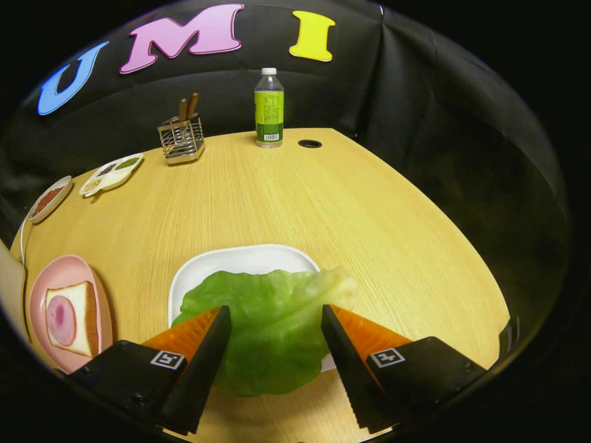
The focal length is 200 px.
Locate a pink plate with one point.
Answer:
(64, 271)

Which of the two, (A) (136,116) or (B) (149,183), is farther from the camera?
(A) (136,116)

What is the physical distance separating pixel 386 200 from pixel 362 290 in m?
0.178

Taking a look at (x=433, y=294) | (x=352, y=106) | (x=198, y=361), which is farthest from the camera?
(x=352, y=106)

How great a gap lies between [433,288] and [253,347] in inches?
7.49

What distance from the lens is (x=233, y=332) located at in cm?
11.5

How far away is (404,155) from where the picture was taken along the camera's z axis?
652 mm

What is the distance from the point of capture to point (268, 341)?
10.9 centimetres

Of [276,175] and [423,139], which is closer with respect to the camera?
[276,175]

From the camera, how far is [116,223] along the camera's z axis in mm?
215

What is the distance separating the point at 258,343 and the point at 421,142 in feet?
2.576

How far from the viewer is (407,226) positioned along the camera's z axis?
0.245 metres

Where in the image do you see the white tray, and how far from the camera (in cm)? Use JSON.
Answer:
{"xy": [237, 258], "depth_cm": 18.3}

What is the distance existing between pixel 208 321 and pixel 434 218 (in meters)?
0.329

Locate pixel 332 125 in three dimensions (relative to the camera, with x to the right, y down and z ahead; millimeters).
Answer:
(149, -429, 695)

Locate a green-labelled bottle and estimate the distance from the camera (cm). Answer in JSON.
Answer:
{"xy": [268, 107], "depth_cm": 34.2}

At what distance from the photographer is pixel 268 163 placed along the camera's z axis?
355 millimetres

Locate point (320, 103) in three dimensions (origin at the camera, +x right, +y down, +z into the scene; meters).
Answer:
(0.098, -0.484, 0.599)

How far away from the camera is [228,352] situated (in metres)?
0.101

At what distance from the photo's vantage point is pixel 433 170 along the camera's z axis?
57.9cm
